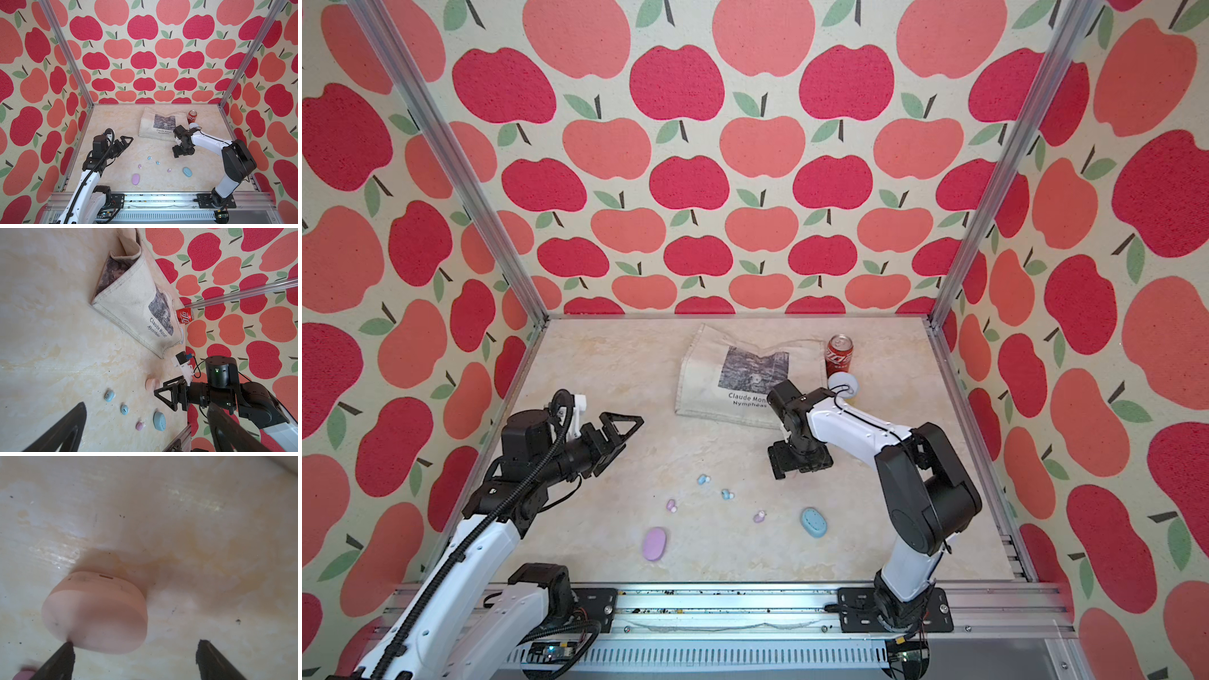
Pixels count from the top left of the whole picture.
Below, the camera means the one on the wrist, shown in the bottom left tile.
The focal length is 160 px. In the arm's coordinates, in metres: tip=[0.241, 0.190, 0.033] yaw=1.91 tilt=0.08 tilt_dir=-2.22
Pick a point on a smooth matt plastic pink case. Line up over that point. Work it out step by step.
Smooth matt plastic pink case: at (97, 617)
Going straight down, the gripper lands at: (135, 651)
Offset right in the picture ≈ -0.021 m
Offset up in the picture ≈ 0.024 m
Picture right, in the arm's axes = (cos(yaw), sin(yaw)) = (cos(1.91), sin(1.91)) = (-0.333, 0.943)
Picture up, in the arm's axes = (-sin(yaw), cos(yaw)) = (-0.943, -0.333)
Move = offset right × picture right + offset up × picture up = -0.021 × (-0.333, 0.943) + 0.024 × (-0.943, -0.333) = (-0.016, -0.028) m
Goal = tip + move = (0.241, 0.190) + (-0.016, -0.028) = (0.225, 0.162) m
Distance to move = √((-0.016)² + (-0.028)²) = 0.032 m
Lined up before the move (within 0.02 m)? 0.032 ≥ 0.02, so no
